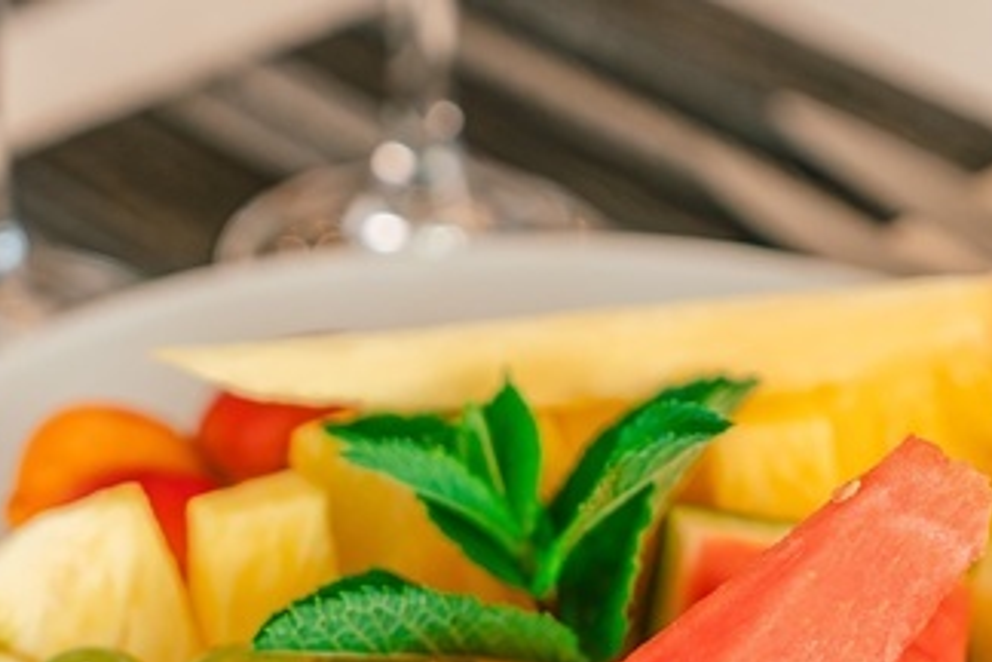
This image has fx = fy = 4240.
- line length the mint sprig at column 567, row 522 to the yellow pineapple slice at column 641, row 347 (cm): 6.1
